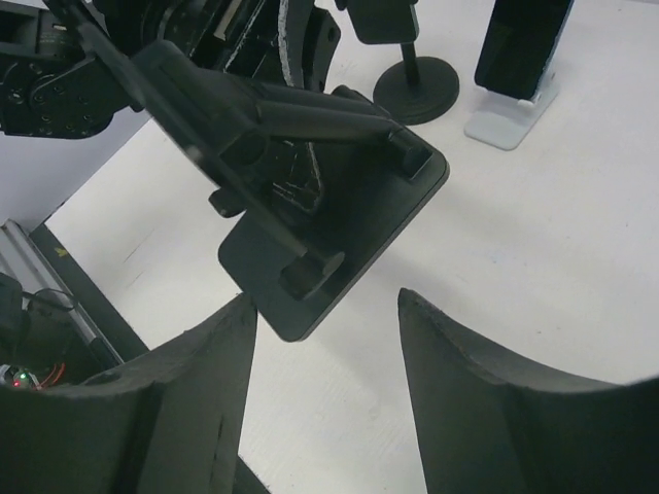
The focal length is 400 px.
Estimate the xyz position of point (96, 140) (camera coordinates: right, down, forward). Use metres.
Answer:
(-0.420, -0.201, 0.714)

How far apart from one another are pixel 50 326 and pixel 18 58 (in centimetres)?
35.9

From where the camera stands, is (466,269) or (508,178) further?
(508,178)

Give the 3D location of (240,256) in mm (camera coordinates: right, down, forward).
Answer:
(-46, 2, 206)

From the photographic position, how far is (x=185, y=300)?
491 millimetres

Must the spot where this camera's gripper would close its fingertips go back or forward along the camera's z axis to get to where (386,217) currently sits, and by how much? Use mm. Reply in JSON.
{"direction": "forward", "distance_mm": 22}

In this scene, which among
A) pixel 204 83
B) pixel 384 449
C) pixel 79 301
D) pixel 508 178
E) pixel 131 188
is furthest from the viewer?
pixel 131 188

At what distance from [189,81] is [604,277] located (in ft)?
1.278

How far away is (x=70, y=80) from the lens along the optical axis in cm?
24.0

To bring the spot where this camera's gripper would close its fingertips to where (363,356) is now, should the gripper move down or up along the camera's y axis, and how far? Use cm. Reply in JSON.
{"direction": "down", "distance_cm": 8.5}

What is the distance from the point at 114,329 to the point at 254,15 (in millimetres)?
444

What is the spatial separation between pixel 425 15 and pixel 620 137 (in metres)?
0.340

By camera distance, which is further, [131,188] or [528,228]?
[131,188]

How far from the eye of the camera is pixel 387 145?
0.549 ft

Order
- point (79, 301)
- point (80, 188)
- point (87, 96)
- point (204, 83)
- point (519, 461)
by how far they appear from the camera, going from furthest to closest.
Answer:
point (80, 188)
point (79, 301)
point (87, 96)
point (204, 83)
point (519, 461)

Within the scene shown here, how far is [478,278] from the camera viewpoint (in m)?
0.395

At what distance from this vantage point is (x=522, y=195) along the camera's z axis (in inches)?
16.60

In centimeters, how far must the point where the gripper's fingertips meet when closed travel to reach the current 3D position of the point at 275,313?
5.1

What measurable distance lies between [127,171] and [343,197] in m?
0.585

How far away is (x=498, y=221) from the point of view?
1.363 feet

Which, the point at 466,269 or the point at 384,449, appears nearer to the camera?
the point at 384,449

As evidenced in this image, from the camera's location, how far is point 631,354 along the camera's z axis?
0.328 m

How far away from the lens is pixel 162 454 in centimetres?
6.8

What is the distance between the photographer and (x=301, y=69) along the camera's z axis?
0.206m

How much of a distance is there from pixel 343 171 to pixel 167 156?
0.535 meters

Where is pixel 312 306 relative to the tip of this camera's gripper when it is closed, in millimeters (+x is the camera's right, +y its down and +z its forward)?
(-7, 7, 35)

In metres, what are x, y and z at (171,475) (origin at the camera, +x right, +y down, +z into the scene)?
(-0.029, 0.041, 0.073)
